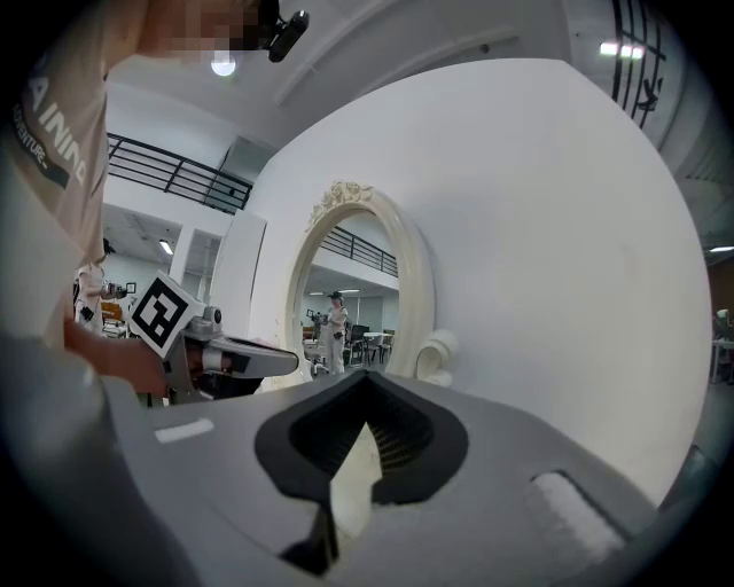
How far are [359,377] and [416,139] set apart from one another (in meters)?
0.549

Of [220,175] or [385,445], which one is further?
[220,175]

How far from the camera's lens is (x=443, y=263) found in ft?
0.963

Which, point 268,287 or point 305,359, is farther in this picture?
point 268,287

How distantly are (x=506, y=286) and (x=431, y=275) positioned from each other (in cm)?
12.4

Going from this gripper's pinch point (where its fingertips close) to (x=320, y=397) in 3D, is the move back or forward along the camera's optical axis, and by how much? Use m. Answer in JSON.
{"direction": "back", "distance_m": 0.032}

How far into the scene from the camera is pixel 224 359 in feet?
0.476

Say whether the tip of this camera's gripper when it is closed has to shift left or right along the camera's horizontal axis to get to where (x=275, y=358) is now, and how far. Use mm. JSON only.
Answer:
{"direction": "left", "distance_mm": 94}

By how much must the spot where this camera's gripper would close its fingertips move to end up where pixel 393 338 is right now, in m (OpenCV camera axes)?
(0.055, 0.031, 0.187)

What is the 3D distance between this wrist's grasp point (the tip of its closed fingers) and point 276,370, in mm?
118

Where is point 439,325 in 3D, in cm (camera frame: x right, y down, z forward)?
(12.8, 6.0, 28.5)

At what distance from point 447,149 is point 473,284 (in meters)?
0.317

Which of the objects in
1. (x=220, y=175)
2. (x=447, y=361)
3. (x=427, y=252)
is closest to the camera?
(x=447, y=361)

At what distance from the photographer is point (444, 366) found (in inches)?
9.52

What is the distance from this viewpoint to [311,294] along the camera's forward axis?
2.088 ft

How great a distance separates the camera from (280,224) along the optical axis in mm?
943

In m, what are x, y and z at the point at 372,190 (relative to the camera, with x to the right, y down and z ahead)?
(0.014, -0.241, 0.385)

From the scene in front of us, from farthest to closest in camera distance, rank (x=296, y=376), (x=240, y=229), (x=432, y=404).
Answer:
(x=240, y=229)
(x=296, y=376)
(x=432, y=404)

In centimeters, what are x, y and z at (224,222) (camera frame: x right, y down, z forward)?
(-269.4, -128.0, 262.1)

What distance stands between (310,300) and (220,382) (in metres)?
0.487

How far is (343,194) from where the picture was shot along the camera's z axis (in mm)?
450

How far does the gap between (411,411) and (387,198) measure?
0.384m

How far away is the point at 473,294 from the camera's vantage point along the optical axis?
0.258 meters

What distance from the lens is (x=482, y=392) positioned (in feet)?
0.748

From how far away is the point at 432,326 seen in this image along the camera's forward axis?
274mm

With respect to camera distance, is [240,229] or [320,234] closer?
[320,234]

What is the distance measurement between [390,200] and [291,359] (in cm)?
35.2
